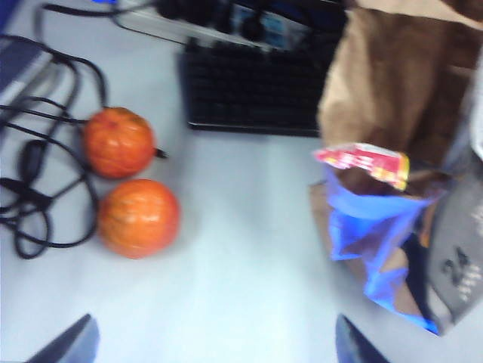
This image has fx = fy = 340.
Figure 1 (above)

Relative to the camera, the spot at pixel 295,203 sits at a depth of 45.5 cm.
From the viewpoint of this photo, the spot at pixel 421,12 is 22.6 cm away.
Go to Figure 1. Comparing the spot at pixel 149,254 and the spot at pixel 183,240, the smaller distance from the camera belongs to the spot at pixel 149,254.
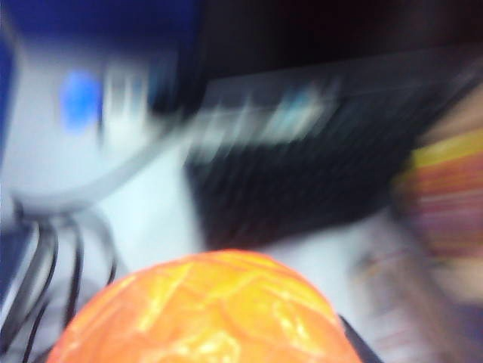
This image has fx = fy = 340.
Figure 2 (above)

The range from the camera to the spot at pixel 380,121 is 47.1 cm.
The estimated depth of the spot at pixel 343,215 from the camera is 42.7 cm.
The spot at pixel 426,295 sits 41.2 cm from the camera.
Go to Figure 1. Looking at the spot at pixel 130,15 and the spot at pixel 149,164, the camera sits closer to the spot at pixel 149,164.
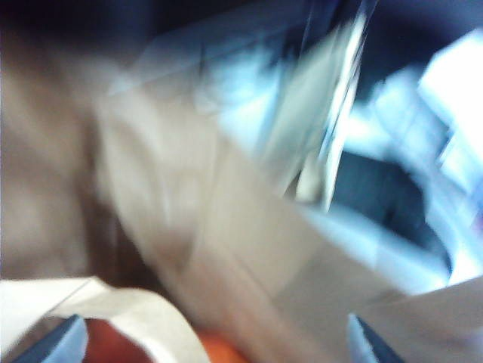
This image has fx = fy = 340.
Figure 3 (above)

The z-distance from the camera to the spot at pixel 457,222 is 56.1 cm.
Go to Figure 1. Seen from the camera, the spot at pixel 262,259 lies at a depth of 40.1 cm.
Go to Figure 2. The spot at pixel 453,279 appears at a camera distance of 41.1 cm.
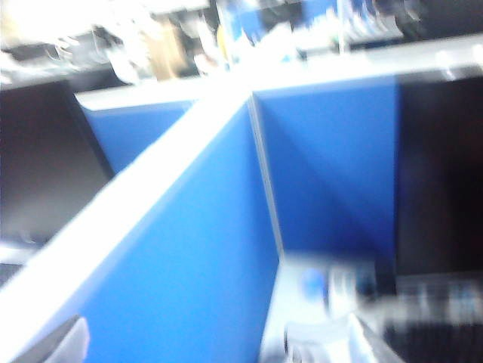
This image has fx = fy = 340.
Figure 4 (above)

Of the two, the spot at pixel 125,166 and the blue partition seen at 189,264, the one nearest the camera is the blue partition seen at 189,264.
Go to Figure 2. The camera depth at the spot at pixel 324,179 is 43.8 cm.
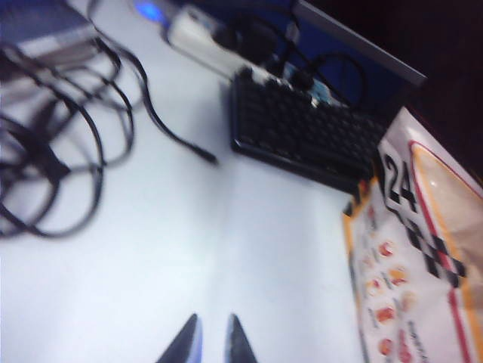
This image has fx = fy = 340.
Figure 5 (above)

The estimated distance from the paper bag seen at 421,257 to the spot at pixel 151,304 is 21.4 cm.
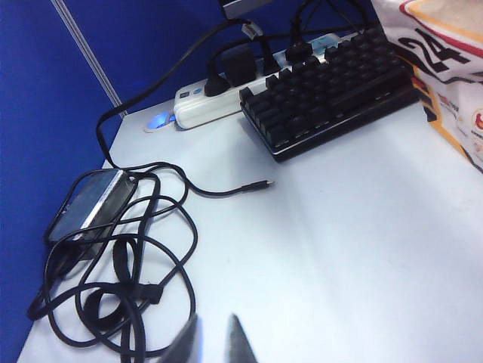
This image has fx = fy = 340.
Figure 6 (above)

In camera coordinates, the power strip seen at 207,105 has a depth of 50.2 cm.
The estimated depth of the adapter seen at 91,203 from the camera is 37.1 cm.
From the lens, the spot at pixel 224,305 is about 25.5 cm away.
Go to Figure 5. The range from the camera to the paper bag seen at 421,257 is 28.1 cm.
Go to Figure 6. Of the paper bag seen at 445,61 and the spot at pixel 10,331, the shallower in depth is the paper bag seen at 445,61.
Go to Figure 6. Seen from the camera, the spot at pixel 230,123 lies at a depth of 48.9 cm.
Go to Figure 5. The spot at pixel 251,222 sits 32.6 cm from the camera.
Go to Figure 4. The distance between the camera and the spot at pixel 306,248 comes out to 84.1 cm.
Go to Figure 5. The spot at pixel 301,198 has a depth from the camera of 39.3 cm.
